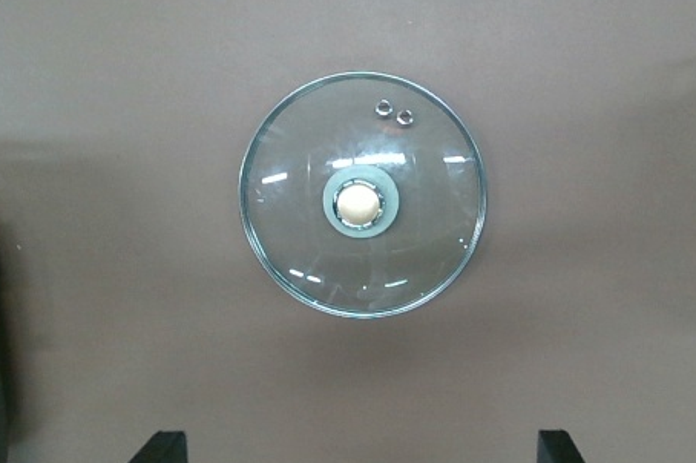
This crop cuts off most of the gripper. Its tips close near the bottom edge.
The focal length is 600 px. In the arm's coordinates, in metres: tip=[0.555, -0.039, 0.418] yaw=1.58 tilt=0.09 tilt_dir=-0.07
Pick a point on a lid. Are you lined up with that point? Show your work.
Lid: at (364, 175)
Spot straight below the gripper: (393, 208)
Offset right in the image ≈ -0.028 m
Offset up in the image ≈ 0.032 m
Image right, in the arm's axes = (cos(yaw), sin(yaw)) = (cos(1.58), sin(1.58)) = (-0.009, 1.000)
Image up, in the arm's axes = (-sin(yaw), cos(yaw)) = (-1.000, -0.009)
Move = offset right · image right + offset up · image up = -0.028 · (-0.009, 1.000) + 0.032 · (-1.000, -0.009) = (-0.032, -0.028) m
Target = tip + move = (0.555, -0.039) + (-0.032, -0.028) = (0.523, -0.067) m
Distance to move = √((-0.032)² + (-0.028)²) = 0.043 m
Lined up (within 0.02 m)? 0.043 ≥ 0.02, so no
